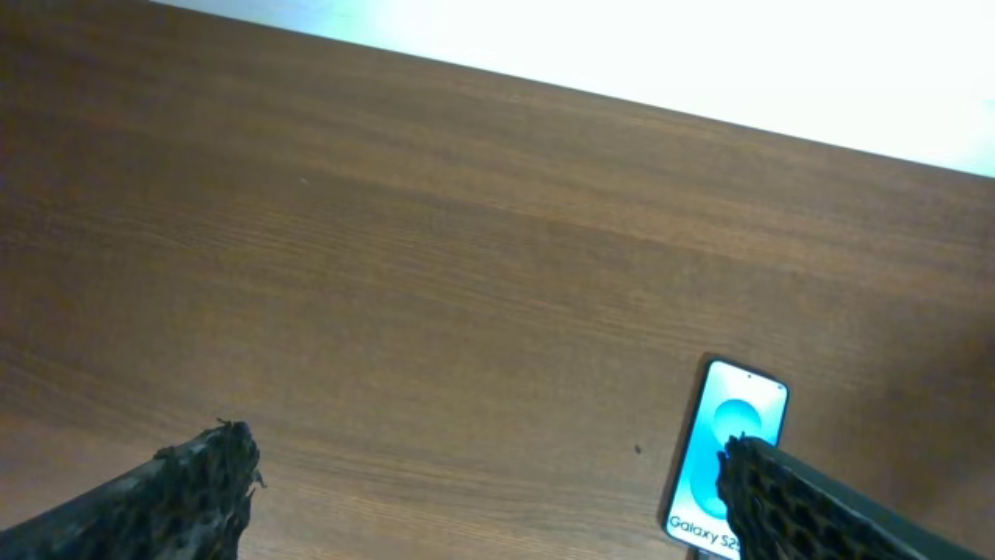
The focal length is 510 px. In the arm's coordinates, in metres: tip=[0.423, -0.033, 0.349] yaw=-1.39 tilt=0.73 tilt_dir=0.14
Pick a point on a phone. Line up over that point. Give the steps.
Phone: pixel (740, 405)
Spot straight below the gripper: (478, 429)
Error right in the image ≈ 0.235 m
Error up in the image ≈ 0.023 m
Image right, in the arm's axes = (cos(yaw), sin(yaw)) = (cos(-1.39), sin(-1.39)) = (0.180, -0.984)
Image up, in the arm's axes = (-sin(yaw), cos(yaw)) = (0.984, 0.180)
Move = error right · image right + error up · image up = 0.235 · (0.180, -0.984) + 0.023 · (0.984, 0.180) = (0.065, -0.227) m
Goal = tip + move = (0.423, -0.033) + (0.065, -0.227) = (0.488, -0.260) m
Length of the move = √(0.065² + (-0.227)²) = 0.236 m
Lined up before moving (within 0.02 m)? 0.236 ≥ 0.02, so no
